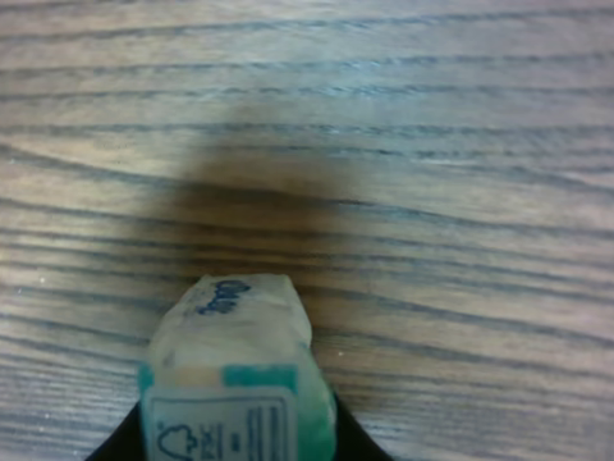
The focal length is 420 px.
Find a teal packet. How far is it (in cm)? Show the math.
Position in the image: (238, 405)
Endpoints: (141, 367), (316, 367)
Size in pixels = 316 - 141 = 175 px
Physical size: about 2.7 cm
Distance from the camera = focal length * physical size / size in pixels = 420 * 2.7 / 175 = 6.5 cm
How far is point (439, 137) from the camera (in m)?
0.10
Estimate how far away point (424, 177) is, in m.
0.10
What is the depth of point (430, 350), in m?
0.10
